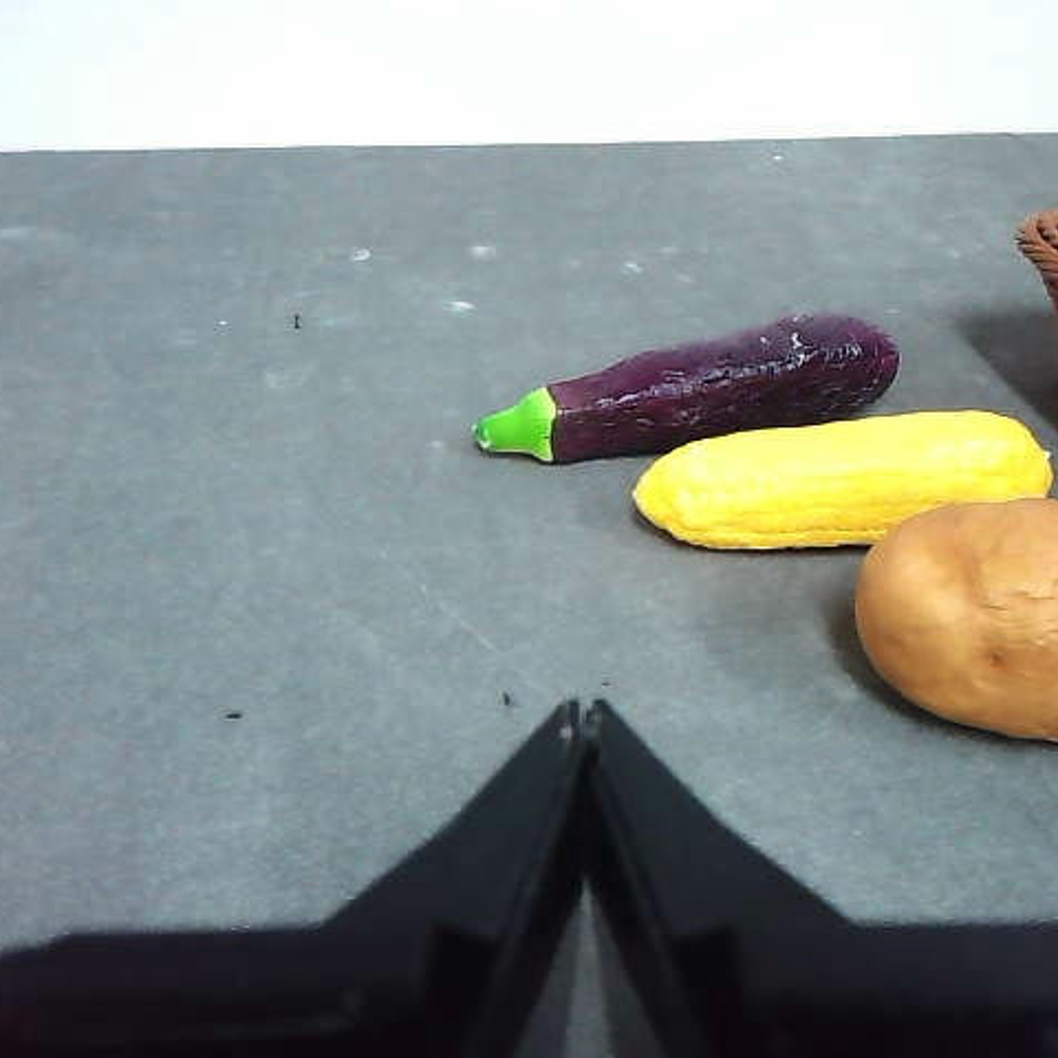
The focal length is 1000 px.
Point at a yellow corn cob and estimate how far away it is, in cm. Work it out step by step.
Position in the image: (843, 479)
Edges: (638, 507), (1050, 460)
Span in pixels = √((1050 - 638)² + (507 - 460)²) = 415 px
Physical span ≈ 13.5 cm
Depth = focal length × physical span / span in pixels = 1000 × 13.5 / 415 = 32.5 cm
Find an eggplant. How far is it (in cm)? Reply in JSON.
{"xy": [710, 382], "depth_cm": 37.4}
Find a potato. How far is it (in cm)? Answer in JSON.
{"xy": [1052, 616], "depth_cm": 23.9}
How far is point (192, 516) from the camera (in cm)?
34.0
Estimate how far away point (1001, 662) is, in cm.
24.4
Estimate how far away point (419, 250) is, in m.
0.538
